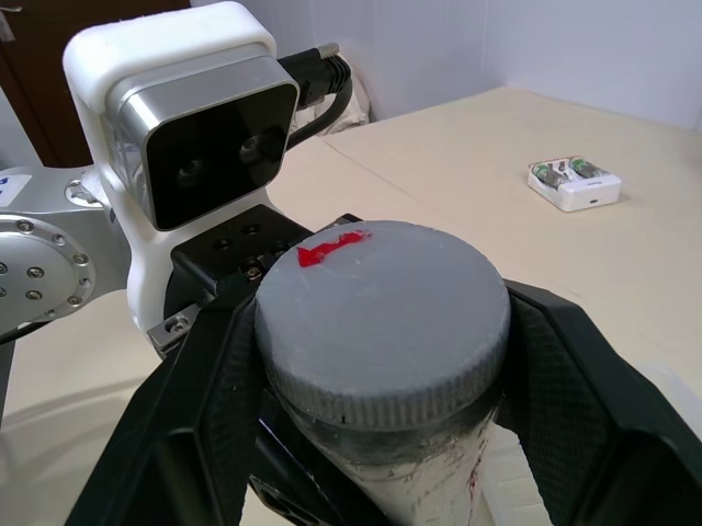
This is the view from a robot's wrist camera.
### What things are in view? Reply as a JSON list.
["container with grey lid", "black gripper", "camera in white mount", "black cable", "robot arm part", "small white box", "table", "wall", "brown door"]

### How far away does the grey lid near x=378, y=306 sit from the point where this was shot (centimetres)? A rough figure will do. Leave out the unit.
8

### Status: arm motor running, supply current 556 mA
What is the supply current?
556 mA

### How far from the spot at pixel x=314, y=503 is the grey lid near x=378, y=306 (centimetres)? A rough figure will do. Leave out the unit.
4

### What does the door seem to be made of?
It seems to be made of dark brown wood.

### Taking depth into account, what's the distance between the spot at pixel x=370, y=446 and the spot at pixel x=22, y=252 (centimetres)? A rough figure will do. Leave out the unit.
16

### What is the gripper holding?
It is holding a clear container with a grey ribbed lid.

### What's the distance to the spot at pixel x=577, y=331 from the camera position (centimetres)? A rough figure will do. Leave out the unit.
7

